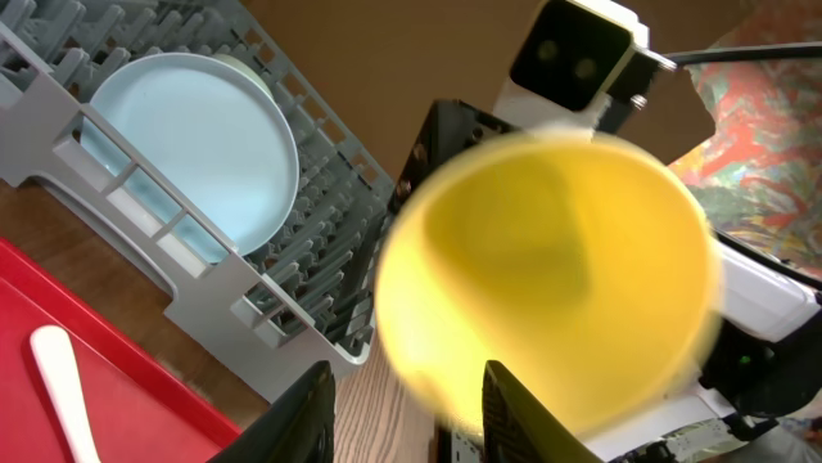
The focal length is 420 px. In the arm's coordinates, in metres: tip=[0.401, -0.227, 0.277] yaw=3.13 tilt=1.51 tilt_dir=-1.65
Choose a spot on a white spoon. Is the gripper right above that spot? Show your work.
White spoon: pixel (53, 349)
Where the gripper would land: below the image
Offset right in the image ≈ -0.060 m
Offset up in the image ≈ 0.138 m
Image right, in the arm's axes = (cos(yaw), sin(yaw)) = (cos(3.13), sin(3.13)) = (-1.000, 0.012)
Image up, in the arm's axes = (-sin(yaw), cos(yaw)) = (-0.012, -1.000)
Move = offset right · image right + offset up · image up = -0.060 · (-1.000, 0.012) + 0.138 · (-0.012, -1.000) = (0.058, -0.139) m
Target = tip + move = (0.401, -0.227) + (0.058, -0.139) = (0.459, -0.366) m
Length of the move = √(0.058² + (-0.139)²) = 0.151 m
Lined up (within 0.02 m)? 0.151 ≥ 0.02, so no
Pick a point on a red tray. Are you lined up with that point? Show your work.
Red tray: pixel (156, 425)
Where the gripper would land: below the image
Offset right in the image ≈ 0.030 m
Offset up in the image ≈ 0.130 m
Image right, in the arm's axes = (cos(yaw), sin(yaw)) = (cos(3.13), sin(3.13)) = (-1.000, 0.012)
Image up, in the arm's axes = (-sin(yaw), cos(yaw)) = (-0.012, -1.000)
Move = offset right · image right + offset up · image up = 0.030 · (-1.000, 0.012) + 0.130 · (-0.012, -1.000) = (-0.032, -0.130) m
Target = tip + move = (0.401, -0.227) + (-0.032, -0.130) = (0.369, -0.357) m
Length of the move = √((-0.032)² + (-0.130)²) = 0.134 m
Lined up (within 0.02 m)? 0.134 ≥ 0.02, so no
